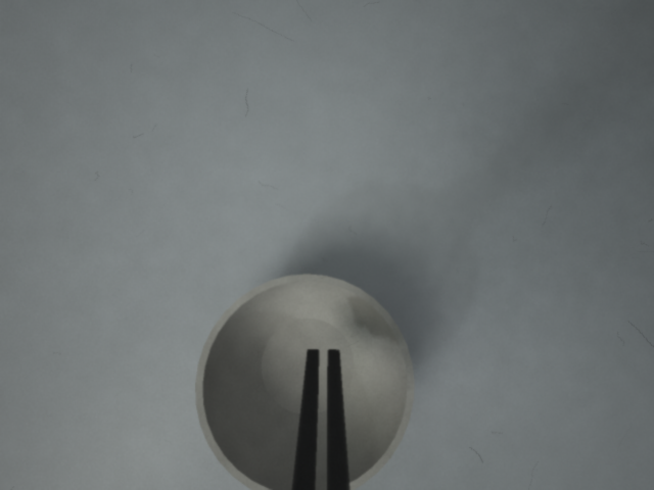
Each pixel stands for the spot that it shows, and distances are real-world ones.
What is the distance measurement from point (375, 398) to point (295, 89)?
0.17m

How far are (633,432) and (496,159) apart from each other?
0.527ft

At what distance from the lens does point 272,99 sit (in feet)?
0.58

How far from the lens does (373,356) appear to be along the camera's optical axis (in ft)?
0.50

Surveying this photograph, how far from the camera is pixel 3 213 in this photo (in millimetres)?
165

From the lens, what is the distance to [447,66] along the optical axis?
184 millimetres

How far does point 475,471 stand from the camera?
15.8cm

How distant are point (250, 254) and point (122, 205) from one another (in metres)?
0.07

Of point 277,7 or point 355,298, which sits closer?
point 355,298

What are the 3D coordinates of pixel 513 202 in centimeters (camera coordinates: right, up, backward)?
(10.5, 2.4, -17.6)

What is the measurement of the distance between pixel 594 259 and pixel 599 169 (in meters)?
0.05

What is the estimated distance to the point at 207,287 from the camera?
16.4 cm

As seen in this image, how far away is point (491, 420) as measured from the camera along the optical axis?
161 millimetres

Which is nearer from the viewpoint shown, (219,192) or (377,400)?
(377,400)

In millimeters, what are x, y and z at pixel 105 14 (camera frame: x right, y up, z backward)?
(-128, 134, -181)

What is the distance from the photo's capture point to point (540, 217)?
0.574 ft

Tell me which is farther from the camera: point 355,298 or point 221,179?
point 221,179
